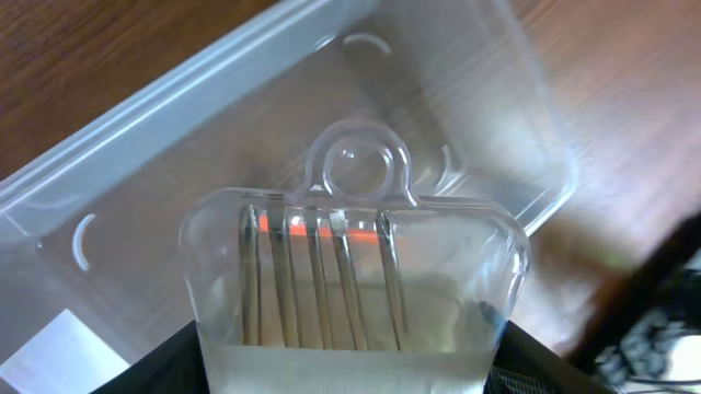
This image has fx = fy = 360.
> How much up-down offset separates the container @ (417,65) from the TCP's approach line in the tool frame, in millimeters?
In the eye-in-hand camera, the up/down gap between the gripper's aim and the container @ (417,65) is 41 millimetres up.
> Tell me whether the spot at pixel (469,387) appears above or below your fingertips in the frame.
In the frame, the spot at pixel (469,387) is below the fingertips.
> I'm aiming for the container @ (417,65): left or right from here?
In the photo, the container @ (417,65) is found to the right of the gripper.
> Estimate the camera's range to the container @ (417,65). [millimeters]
Measured from the camera, the container @ (417,65) is 295 millimetres away.
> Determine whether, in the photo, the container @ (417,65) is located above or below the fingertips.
The container @ (417,65) appears above the fingertips in the photo.
